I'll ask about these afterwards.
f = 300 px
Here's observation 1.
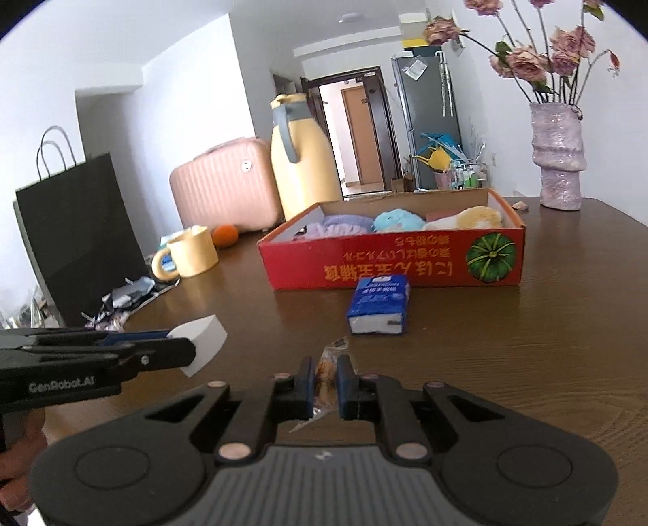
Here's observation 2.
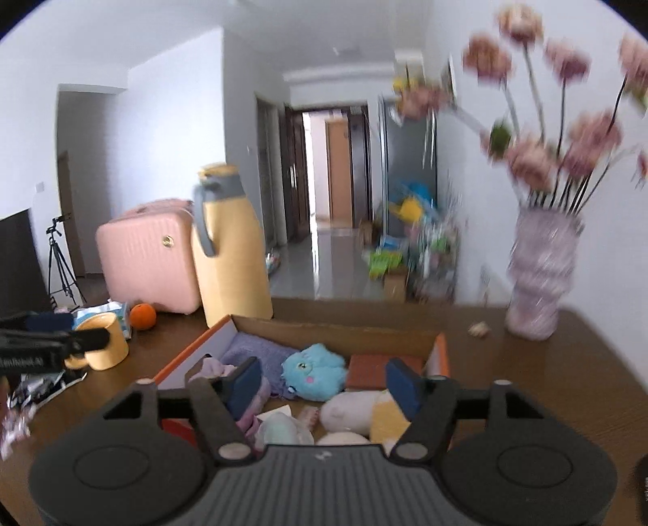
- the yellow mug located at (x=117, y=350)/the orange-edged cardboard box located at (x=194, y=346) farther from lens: the yellow mug
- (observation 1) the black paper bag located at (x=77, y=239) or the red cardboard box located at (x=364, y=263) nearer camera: the red cardboard box
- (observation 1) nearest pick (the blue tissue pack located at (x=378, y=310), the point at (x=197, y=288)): the blue tissue pack located at (x=378, y=310)
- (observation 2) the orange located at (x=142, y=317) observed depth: 566 mm
